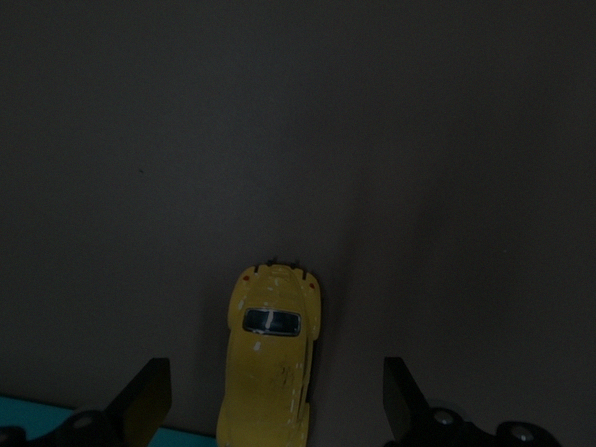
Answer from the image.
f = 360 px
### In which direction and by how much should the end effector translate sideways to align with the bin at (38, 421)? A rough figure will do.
Left by 130mm

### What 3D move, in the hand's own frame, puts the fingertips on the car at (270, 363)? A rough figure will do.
Left by 3mm / up by 1mm / back by 3mm

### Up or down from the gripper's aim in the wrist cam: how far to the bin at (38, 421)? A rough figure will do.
Down by 44mm

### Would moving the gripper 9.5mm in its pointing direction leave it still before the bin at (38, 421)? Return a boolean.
True

